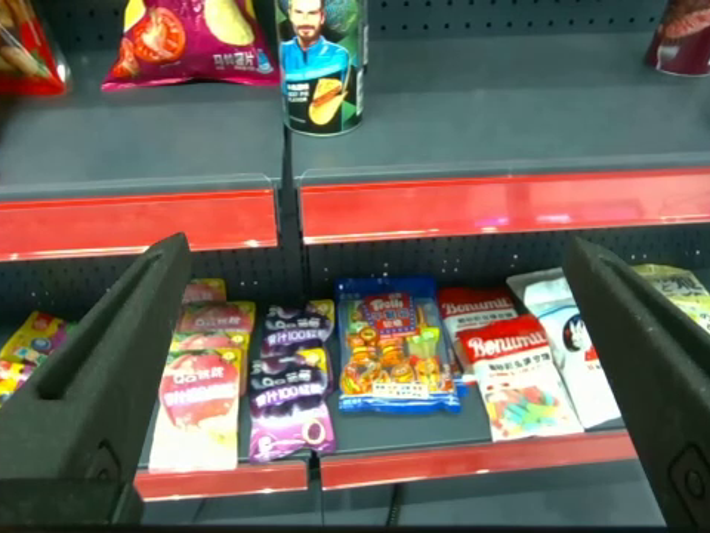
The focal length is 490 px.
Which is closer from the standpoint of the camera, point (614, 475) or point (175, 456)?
point (175, 456)

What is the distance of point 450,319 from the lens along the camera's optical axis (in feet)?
2.481

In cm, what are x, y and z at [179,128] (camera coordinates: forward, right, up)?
(39.7, -14.5, 11.4)

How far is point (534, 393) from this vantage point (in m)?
0.664

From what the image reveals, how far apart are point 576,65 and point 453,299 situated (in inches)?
15.66

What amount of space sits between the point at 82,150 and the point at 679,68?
556mm

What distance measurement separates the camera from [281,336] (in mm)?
724

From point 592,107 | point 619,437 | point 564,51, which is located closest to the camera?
point 592,107

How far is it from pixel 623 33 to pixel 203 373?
2.226 feet

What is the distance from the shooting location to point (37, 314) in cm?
76.2

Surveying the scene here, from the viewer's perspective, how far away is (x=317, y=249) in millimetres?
764

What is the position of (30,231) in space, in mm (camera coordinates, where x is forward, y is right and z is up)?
(328, -225, 24)

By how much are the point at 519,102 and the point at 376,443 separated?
17.20 inches

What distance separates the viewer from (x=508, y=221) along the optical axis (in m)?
0.351

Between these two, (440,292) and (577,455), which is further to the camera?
(440,292)

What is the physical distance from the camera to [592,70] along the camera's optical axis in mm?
499

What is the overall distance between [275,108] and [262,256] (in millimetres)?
363

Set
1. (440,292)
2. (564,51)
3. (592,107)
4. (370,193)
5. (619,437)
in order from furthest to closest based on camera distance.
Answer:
(440,292) → (619,437) → (564,51) → (592,107) → (370,193)

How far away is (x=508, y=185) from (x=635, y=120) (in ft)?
0.504

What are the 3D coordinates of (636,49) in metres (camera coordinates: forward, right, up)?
(0.543, 0.312, 0.240)

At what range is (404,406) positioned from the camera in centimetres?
63.9

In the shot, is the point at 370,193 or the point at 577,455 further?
the point at 577,455

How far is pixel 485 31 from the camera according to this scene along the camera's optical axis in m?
0.572
